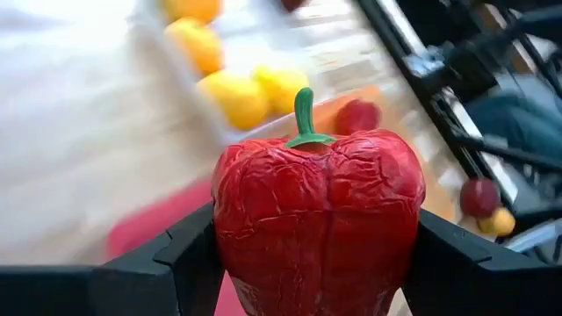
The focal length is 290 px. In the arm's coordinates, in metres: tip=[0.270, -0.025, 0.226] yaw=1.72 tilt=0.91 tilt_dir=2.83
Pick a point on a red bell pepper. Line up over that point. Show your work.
Red bell pepper: at (316, 223)
Where the gripper would land: (309, 209)
Offset right in the image ≈ -0.018 m (measured parallel to the ground, though from here the point appears right of the landing spot)
Offset up in the image ≈ -0.013 m
Image right, in the arm's axes = (cos(yaw), sin(yaw)) = (cos(1.72), sin(1.72)) = (-0.149, 0.989)
Image up, in the arm's axes = (-sin(yaw), cos(yaw)) = (-0.989, -0.149)
Move = offset right · image right + offset up · image up = -0.018 · (-0.149, 0.989) + (-0.013) · (-0.989, -0.149) = (0.016, -0.016) m
New position = tip + move = (0.270, -0.025) + (0.016, -0.016) = (0.286, -0.041) m
Distance to move = √(0.016² + (-0.016)²) = 0.023 m
Lined up already (within 0.02 m)? 0.023 ≥ 0.02, so no
